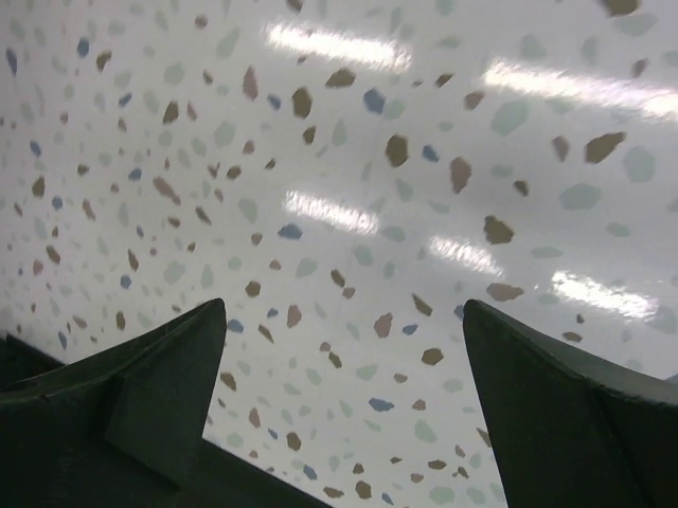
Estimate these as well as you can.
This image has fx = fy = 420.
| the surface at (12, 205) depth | 41.2 cm. |
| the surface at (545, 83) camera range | 21.7 cm. |
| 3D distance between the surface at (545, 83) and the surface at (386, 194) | 10.6 cm. |
